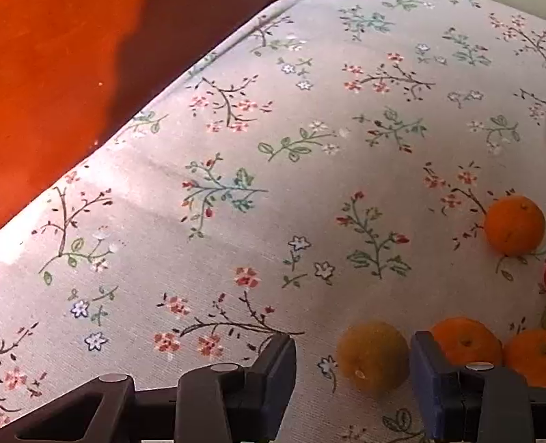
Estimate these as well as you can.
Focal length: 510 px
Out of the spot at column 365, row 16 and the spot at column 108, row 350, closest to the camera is the spot at column 108, row 350.
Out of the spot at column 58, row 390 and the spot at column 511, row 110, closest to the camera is the spot at column 58, row 390.
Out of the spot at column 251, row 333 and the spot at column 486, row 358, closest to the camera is the spot at column 486, row 358.
